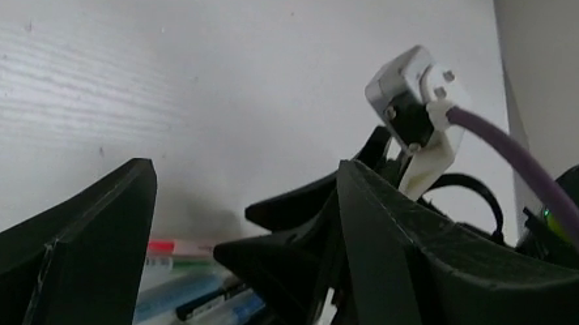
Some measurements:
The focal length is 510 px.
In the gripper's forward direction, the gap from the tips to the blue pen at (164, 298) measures 2.4 centimeters.
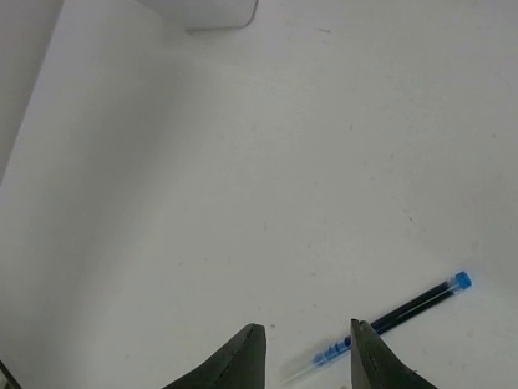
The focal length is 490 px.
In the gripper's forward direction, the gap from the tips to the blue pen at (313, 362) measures 8.2 centimeters.
